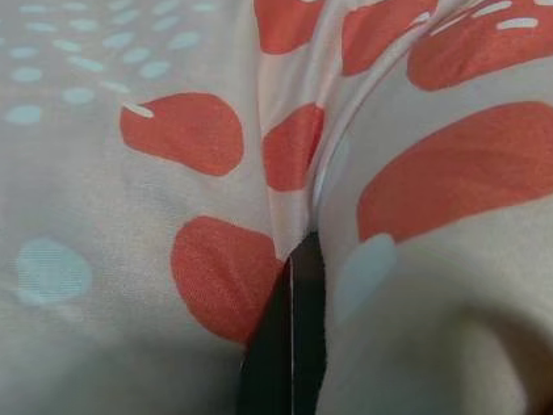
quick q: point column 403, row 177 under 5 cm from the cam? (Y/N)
N

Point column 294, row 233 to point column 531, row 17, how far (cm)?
5.5 cm

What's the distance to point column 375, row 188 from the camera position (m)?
0.070 m

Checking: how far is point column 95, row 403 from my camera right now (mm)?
81 mm

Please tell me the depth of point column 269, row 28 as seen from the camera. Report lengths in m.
0.125 m

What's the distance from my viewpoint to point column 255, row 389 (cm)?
7.4 cm

